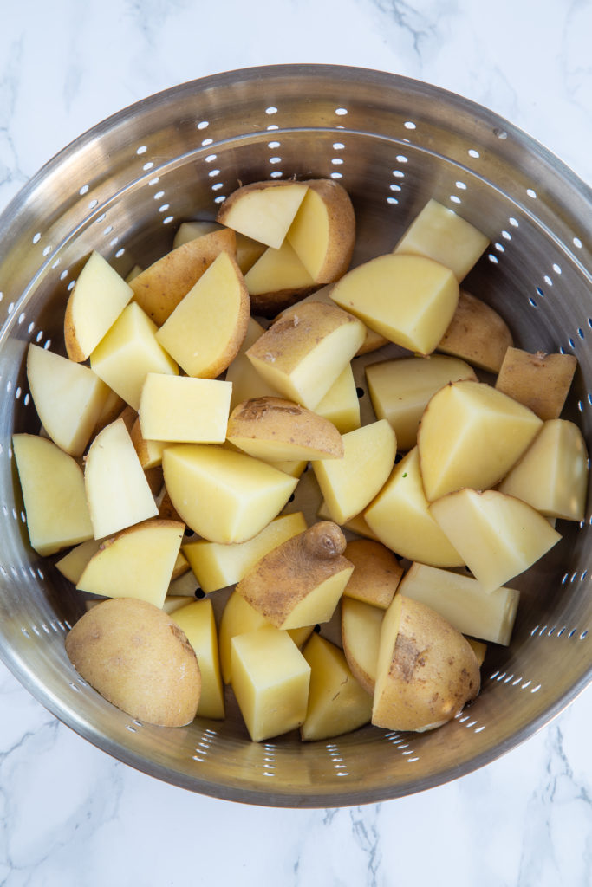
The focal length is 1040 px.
Query: Would the yukon gold potato @ 421,669 go between two walls 4 inches apart? Return a boolean.
Result: true
Query: Depth reading at the yukon gold potato @ 421,669, in inches? Say it as you would aloud.
Result: eighteen inches
